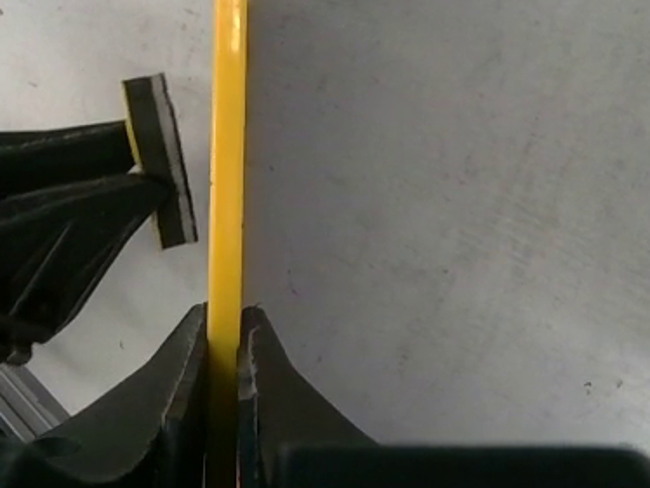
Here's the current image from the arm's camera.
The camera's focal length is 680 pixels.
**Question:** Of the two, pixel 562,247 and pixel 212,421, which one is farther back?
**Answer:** pixel 562,247

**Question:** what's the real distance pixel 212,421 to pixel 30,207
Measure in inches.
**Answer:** 6.6

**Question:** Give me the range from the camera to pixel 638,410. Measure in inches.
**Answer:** 9.1

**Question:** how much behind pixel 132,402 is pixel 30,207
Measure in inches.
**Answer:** 6.1

